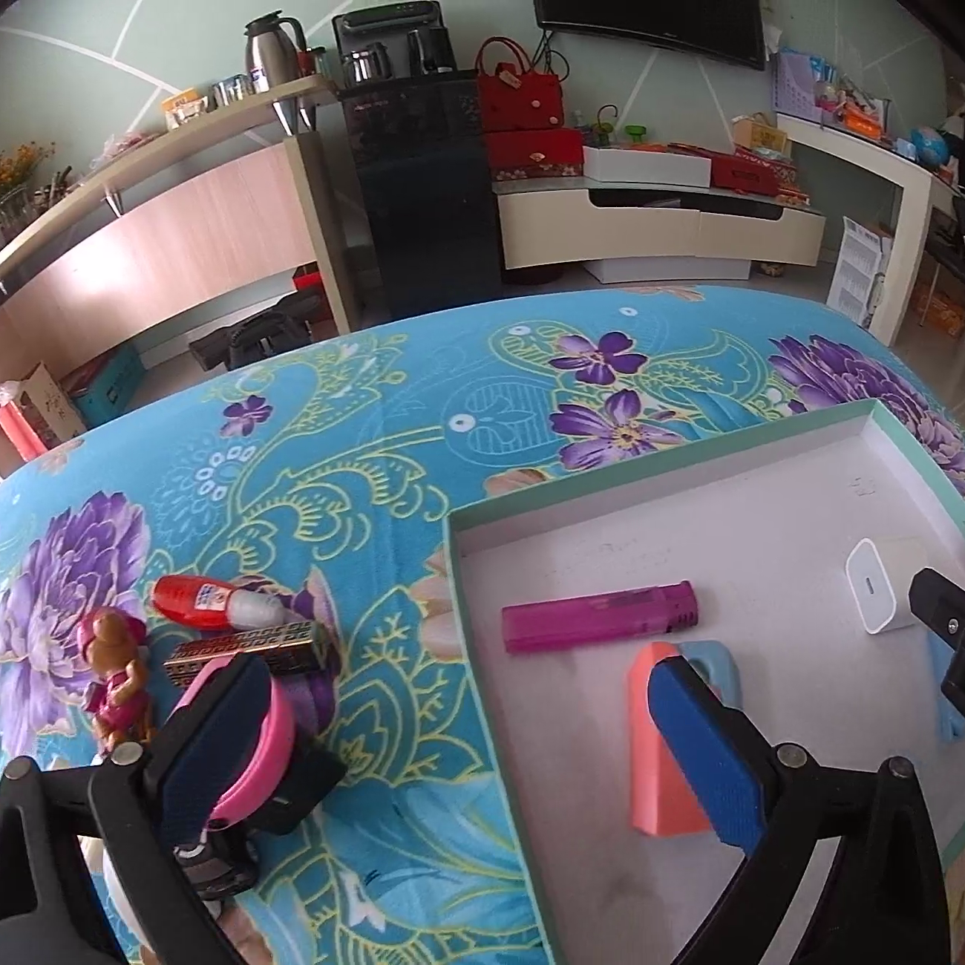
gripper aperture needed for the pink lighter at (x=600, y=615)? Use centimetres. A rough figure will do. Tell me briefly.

The real width of the pink lighter at (x=600, y=615) is roughly 2 centimetres.

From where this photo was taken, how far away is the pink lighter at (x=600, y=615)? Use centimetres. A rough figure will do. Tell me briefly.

The distance between the lens and the pink lighter at (x=600, y=615) is 17 centimetres.

